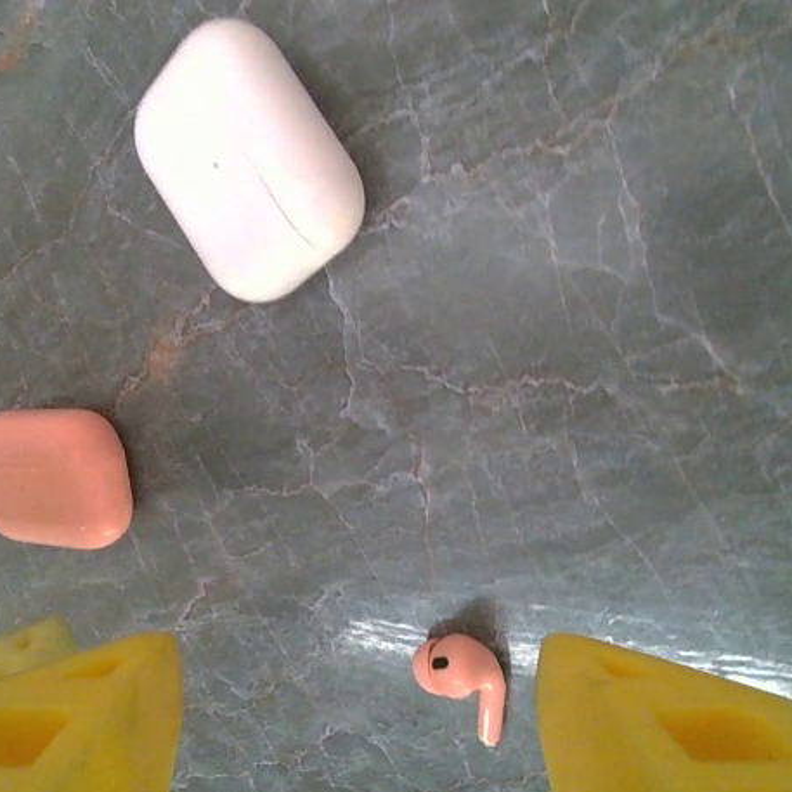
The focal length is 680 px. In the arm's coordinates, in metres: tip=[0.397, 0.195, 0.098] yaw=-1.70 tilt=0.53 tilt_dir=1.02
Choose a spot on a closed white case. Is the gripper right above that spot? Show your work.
Closed white case: pixel (250, 156)
Spot straight below the gripper: (515, 488)
Gap right in the picture ≈ -0.056 m
Gap up in the picture ≈ 0.075 m
Picture right, in the arm's axes = (cos(yaw), sin(yaw)) = (cos(-1.70), sin(-1.70)) = (-0.129, -0.992)
Picture up, in the arm's axes = (-sin(yaw), cos(yaw)) = (0.992, -0.129)
Move = gap right × picture right + gap up × picture up = -0.056 × (-0.129, -0.992) + 0.075 × (0.992, -0.129) = (0.082, 0.046) m
New position = tip + move = (0.397, 0.195) + (0.082, 0.046) = (0.479, 0.241) m
Length of the move = √(0.082² + 0.046²) = 0.094 m
Lined up (within 0.02 m)? 0.094 ≥ 0.02, so no
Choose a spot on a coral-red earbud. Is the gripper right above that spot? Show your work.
Coral-red earbud: pixel (463, 676)
Spot straight below the gripper: (515, 488)
Gap right in the picture ≈ -0.006 m
Gap up in the picture ≈ -0.046 m
Picture right, in the arm's axes = (cos(yaw), sin(yaw)) = (cos(-1.70), sin(-1.70)) = (-0.129, -0.992)
Picture up, in the arm's axes = (-sin(yaw), cos(yaw)) = (0.992, -0.129)
Move = gap right × picture right + gap up × picture up = -0.006 × (-0.129, -0.992) + (-0.046) × (0.992, -0.129) = (-0.045, 0.012) m
New position = tip + move = (0.397, 0.195) + (-0.045, 0.012) = (0.352, 0.207) m
Length of the move = √((-0.045)² + 0.012²) = 0.047 m
Lined up (within 0.02 m)? 0.047 ≥ 0.02, so no
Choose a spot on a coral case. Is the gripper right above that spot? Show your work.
Coral case: pixel (51, 479)
Spot straight below the gripper: (515, 488)
Gap right in the picture ≈ -0.135 m
Gap up in the picture ≈ -0.014 m
Picture right, in the arm's axes = (cos(yaw), sin(yaw)) = (cos(-1.70), sin(-1.70)) = (-0.129, -0.992)
Picture up, in the arm's axes = (-sin(yaw), cos(yaw)) = (0.992, -0.129)
Move = gap right × picture right + gap up × picture up = -0.135 × (-0.129, -0.992) + (-0.014) × (0.992, -0.129) = (0.004, 0.136) m
New position = tip + move = (0.397, 0.195) + (0.004, 0.136) = (0.401, 0.331) m
Length of the move = √(0.004² + 0.136²) = 0.136 m
Lined up (within 0.02 m)? 0.136 ≥ 0.02, so no
